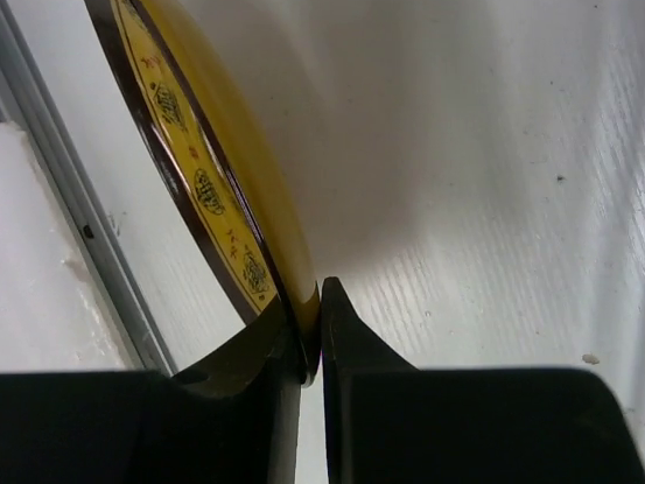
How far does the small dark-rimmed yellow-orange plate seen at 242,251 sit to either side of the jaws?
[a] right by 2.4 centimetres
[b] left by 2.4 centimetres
b
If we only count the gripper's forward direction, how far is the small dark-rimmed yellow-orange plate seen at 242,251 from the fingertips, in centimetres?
1.1 centimetres
